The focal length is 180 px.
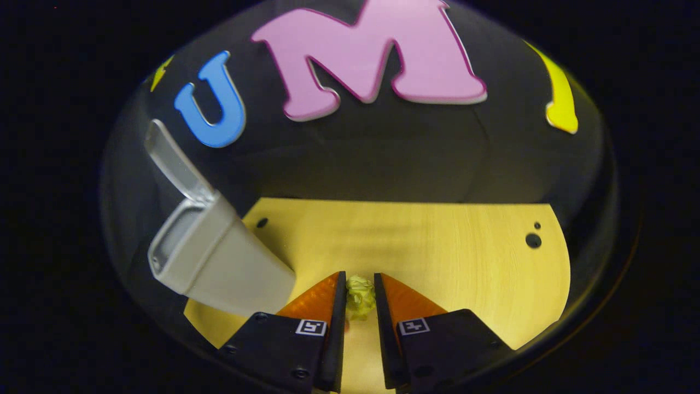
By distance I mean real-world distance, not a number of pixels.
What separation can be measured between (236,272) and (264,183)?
0.319 m

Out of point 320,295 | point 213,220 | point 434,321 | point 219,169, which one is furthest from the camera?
point 219,169

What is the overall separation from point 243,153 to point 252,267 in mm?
327

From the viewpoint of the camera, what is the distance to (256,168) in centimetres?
42.2

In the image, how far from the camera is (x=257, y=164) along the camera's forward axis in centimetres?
41.4

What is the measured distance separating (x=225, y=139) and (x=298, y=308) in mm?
466

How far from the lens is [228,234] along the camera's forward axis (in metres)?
0.206

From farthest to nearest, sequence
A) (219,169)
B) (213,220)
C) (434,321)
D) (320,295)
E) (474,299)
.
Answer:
1. (219,169)
2. (474,299)
3. (213,220)
4. (320,295)
5. (434,321)

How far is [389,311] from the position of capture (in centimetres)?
8.3

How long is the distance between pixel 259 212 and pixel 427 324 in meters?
0.617

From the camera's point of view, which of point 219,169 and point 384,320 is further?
point 219,169

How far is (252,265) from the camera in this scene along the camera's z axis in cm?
24.3

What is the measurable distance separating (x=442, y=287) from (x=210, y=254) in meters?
0.435

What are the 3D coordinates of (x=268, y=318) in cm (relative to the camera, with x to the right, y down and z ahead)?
(-4.4, 7.0, 6.4)

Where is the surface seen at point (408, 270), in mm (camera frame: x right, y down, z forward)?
(128, 177, 353)

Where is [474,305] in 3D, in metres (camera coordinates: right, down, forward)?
(0.265, 0.254, 0.241)

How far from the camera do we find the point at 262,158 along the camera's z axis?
0.402m

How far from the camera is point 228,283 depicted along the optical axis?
0.629ft

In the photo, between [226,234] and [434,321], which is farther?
[226,234]

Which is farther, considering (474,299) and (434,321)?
(474,299)

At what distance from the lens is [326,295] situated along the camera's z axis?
105 millimetres

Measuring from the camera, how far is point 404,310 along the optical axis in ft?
0.268

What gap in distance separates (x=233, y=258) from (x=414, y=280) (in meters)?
0.357
